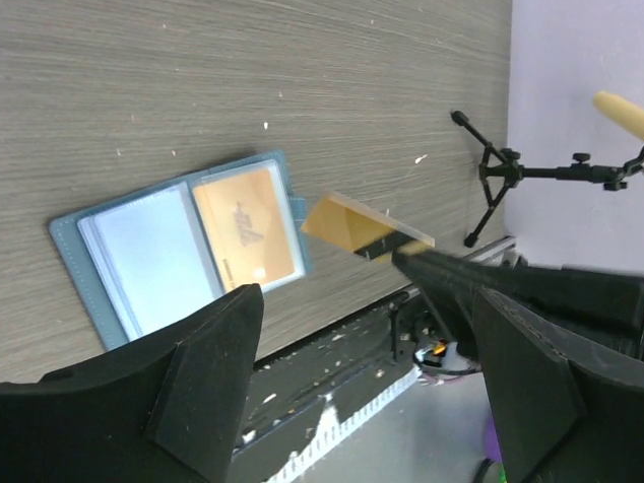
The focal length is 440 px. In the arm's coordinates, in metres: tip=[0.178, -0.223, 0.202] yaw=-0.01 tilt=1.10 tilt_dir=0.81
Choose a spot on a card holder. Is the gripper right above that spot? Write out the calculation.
Card holder: pixel (136, 259)
Spot straight below the gripper: (119, 243)
Offset right in the picture ≈ 0.010 m
Offset up in the picture ≈ -0.011 m
Picture right, in the arm's axes = (cos(yaw), sin(yaw)) = (cos(-0.01), sin(-0.01)) = (1.000, -0.010)
Picture up, in the arm's axes = (-sin(yaw), cos(yaw)) = (0.010, 1.000)
Move = offset right × picture right + offset up × picture up = 0.010 × (1.000, -0.010) + (-0.011) × (0.010, 1.000) = (0.010, -0.011) m
Target = tip + move = (0.178, -0.223) + (0.010, -0.011) = (0.188, -0.234) m
Distance to move = √(0.010² + (-0.011)²) = 0.015 m
Lined up (within 0.02 m)? 0.015 < 0.02, so yes
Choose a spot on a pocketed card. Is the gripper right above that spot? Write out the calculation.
Pocketed card: pixel (249, 236)
Spot straight below the gripper: (119, 243)
Offset right in the picture ≈ 0.086 m
Offset up in the picture ≈ -0.006 m
Picture right, in the arm's axes = (cos(yaw), sin(yaw)) = (cos(-0.01), sin(-0.01)) = (1.000, -0.010)
Picture up, in the arm's axes = (-sin(yaw), cos(yaw)) = (0.010, 1.000)
Move = offset right × picture right + offset up × picture up = 0.086 × (1.000, -0.010) + (-0.006) × (0.010, 1.000) = (0.086, -0.007) m
Target = tip + move = (0.178, -0.223) + (0.086, -0.007) = (0.264, -0.230) m
Distance to move = √(0.086² + (-0.007)²) = 0.086 m
Lined up (within 0.02 m)? 0.086 ≥ 0.02, so no
